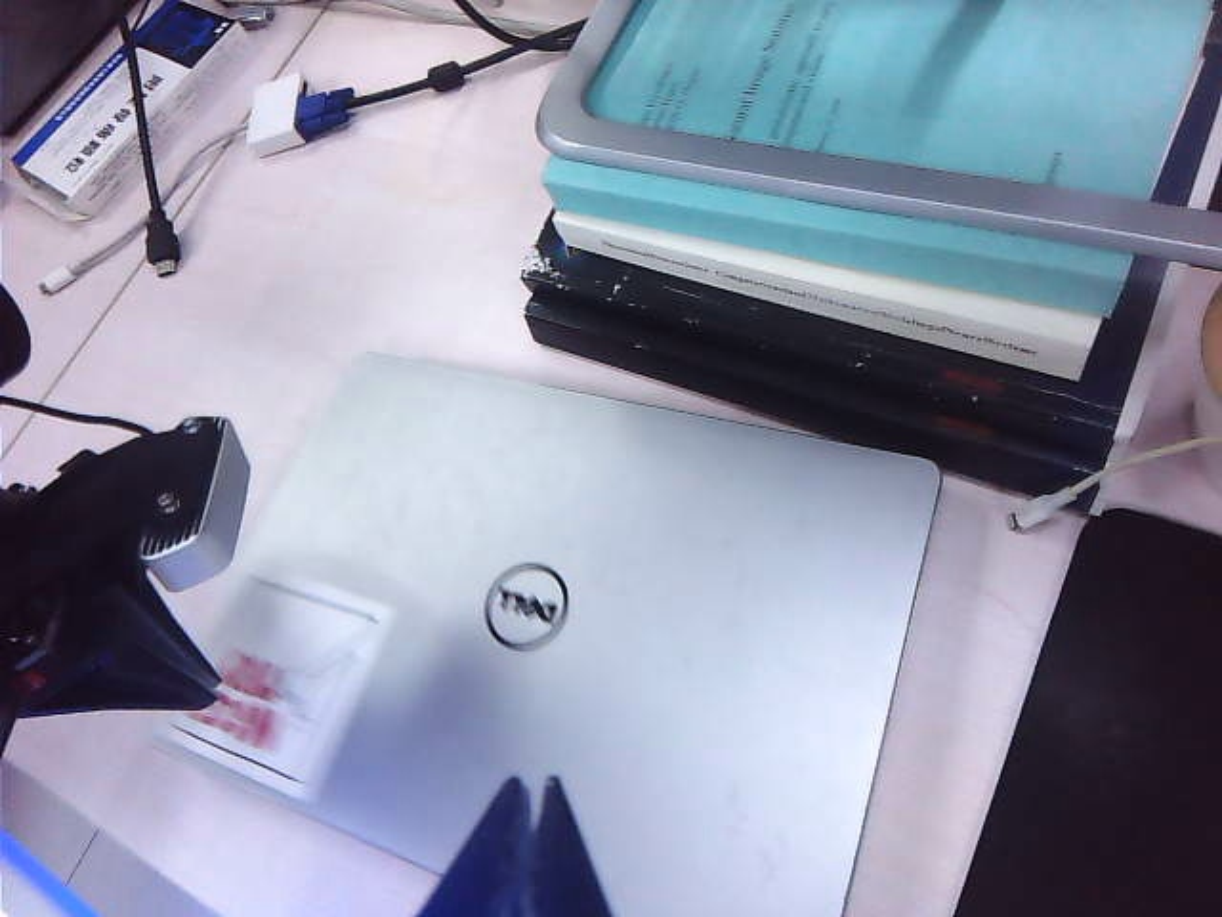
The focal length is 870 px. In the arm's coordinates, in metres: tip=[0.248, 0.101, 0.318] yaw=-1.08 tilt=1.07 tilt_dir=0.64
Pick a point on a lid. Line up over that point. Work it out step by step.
Lid: pixel (652, 652)
Going straight down, the gripper lands at: (794, 901)
Gap right in the image ≈ -0.054 m
Gap up in the image ≈ 0.096 m
Image right, in the arm's axes = (cos(yaw), sin(yaw)) = (cos(-1.08), sin(-1.08)) = (0.471, -0.882)
Image up, in the arm's axes = (-sin(yaw), cos(yaw)) = (0.882, 0.471)
Move = gap right · image right + gap up · image up = -0.054 · (0.471, -0.882) + 0.096 · (0.882, 0.471) = (0.059, 0.093) m
Goal = tip + move = (0.248, 0.101) + (0.059, 0.093) = (0.307, 0.194) m
Distance to move = √(0.059² + 0.093²) = 0.110 m
Lined up to begin with (within 0.02 m)? 0.110 ≥ 0.02, so no
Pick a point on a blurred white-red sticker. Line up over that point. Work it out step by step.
Blurred white-red sticker: pixel (270, 682)
Going straight down, the gripper lands at: (794, 901)
Gap right in the image ≈ -0.247 m
Gap up in the image ≈ 0.091 m
Image right, in the arm's axes = (cos(yaw), sin(yaw)) = (cos(-1.08), sin(-1.08)) = (0.471, -0.882)
Image up, in the arm's axes = (-sin(yaw), cos(yaw)) = (0.882, 0.471)
Move = gap right · image right + gap up · image up = -0.247 · (0.471, -0.882) + 0.091 · (0.882, 0.471) = (-0.036, 0.261) m
Goal = tip + move = (0.248, 0.101) + (-0.036, 0.261) = (0.212, 0.362) m
Distance to move = √((-0.036)² + 0.261²) = 0.263 m
Lined up to begin with (within 0.02 m)? 0.263 ≥ 0.02, so no
